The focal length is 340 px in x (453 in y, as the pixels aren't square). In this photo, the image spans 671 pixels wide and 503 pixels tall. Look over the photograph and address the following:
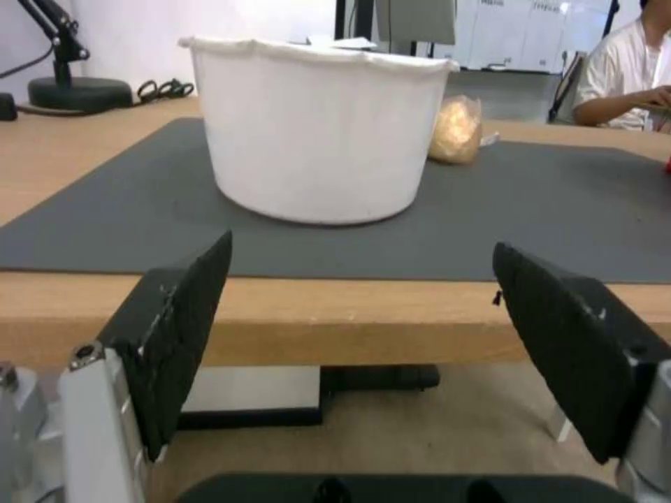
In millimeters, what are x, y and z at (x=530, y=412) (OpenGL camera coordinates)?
(697, -430, -1202)

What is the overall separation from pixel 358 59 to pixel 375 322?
122 mm

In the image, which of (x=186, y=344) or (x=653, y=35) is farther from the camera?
(x=653, y=35)

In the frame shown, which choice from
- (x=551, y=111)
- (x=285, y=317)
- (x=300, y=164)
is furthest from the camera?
(x=551, y=111)

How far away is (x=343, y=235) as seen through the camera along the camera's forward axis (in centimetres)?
27.4

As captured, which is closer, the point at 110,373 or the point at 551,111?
the point at 110,373

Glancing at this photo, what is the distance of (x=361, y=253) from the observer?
256 millimetres

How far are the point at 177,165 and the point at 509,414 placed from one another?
124.4 cm

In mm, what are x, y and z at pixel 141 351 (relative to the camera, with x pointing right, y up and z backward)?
(-44, -17, -76)

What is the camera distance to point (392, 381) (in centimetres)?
123.1

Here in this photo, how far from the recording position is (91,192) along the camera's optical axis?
0.290 m

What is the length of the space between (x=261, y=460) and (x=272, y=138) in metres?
0.948

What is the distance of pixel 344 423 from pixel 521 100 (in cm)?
292.2

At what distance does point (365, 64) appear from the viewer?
0.722ft

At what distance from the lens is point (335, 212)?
27.4cm

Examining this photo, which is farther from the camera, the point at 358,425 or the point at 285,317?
the point at 358,425

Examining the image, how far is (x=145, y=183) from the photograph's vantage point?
0.319m

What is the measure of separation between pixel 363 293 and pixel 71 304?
169mm

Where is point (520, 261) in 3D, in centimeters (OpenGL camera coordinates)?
(5.9, -0.2, -10.8)

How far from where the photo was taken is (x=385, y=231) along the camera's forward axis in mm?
285

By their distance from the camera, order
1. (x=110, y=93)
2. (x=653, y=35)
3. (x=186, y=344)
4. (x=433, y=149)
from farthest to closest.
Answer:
(x=653, y=35) → (x=110, y=93) → (x=433, y=149) → (x=186, y=344)

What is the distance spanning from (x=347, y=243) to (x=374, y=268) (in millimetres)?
32

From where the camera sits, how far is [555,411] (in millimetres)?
1151
